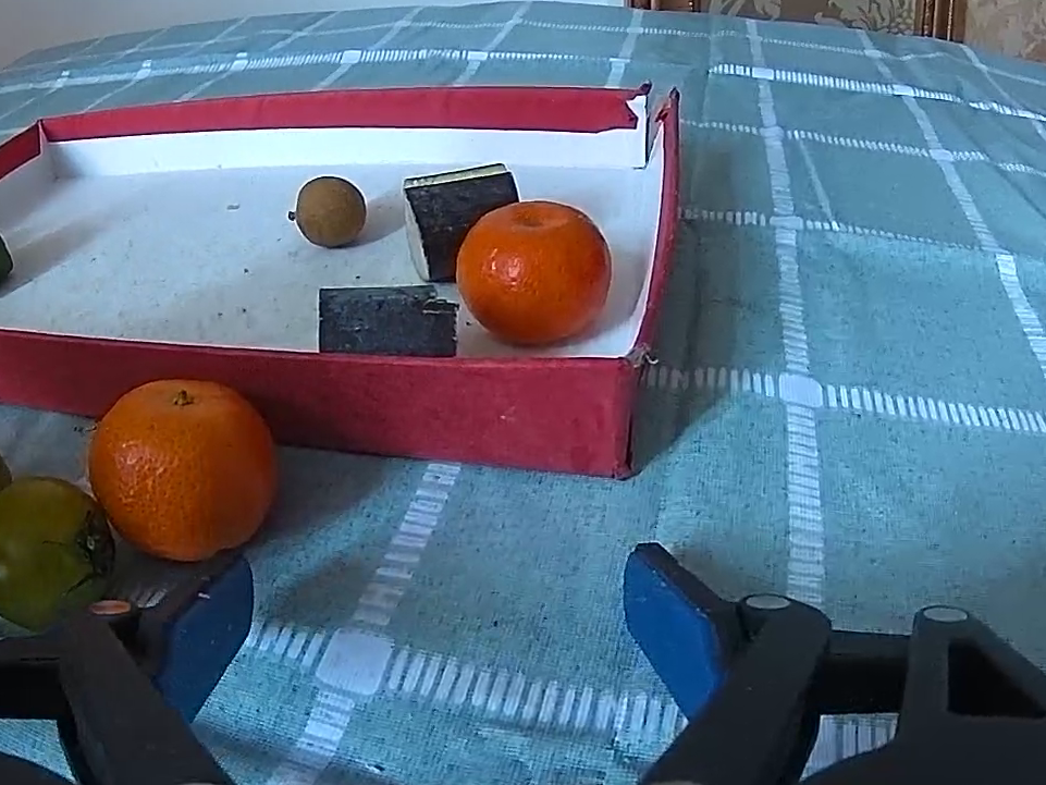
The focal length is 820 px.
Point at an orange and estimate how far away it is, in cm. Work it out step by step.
Pixel: (184, 458)
Endpoints: (182, 380), (182, 560)
Apparent size = 560 − 380 = 180 px
Real size ≈ 3.9 cm
Distance = focal length × real size / apparent size = 820 × 3.9 / 180 = 17.8 cm
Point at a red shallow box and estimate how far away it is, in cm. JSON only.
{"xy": [160, 256], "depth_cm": 30.2}
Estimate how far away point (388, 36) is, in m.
0.57
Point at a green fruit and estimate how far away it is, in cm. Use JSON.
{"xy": [39, 541], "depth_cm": 15.7}
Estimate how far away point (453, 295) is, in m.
0.26
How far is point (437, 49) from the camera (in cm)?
52.3
